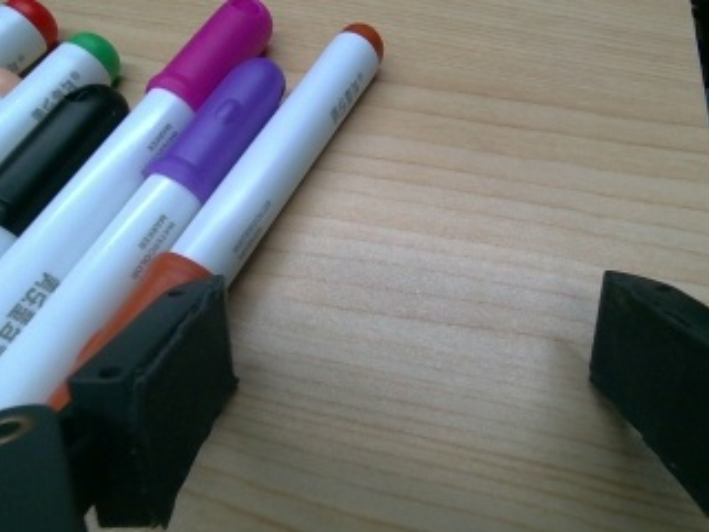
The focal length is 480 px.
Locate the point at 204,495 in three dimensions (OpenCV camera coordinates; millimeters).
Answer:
(-29, 44, 93)

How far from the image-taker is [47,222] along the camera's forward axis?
0.10 meters

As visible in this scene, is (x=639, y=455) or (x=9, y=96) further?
(x=9, y=96)

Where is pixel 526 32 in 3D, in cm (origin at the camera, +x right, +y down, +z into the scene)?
(5.7, -7.7, 15.6)

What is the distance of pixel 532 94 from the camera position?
142 mm

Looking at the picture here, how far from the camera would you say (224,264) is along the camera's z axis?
0.10 metres

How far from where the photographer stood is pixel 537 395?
0.10m

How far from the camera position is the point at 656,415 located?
0.239 feet

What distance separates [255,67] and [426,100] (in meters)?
0.05

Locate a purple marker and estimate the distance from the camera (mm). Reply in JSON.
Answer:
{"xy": [207, 123], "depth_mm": 115}

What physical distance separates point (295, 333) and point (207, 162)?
0.143ft

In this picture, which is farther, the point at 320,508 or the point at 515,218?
the point at 515,218

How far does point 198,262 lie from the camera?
101 mm

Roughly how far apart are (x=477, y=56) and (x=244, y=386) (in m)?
0.12

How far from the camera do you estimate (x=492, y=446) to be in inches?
3.76

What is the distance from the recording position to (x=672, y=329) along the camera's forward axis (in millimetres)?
69

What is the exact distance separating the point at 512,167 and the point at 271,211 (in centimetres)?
6.6

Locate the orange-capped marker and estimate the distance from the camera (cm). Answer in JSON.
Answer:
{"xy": [269, 156], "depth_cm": 11.2}

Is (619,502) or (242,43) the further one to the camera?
(242,43)
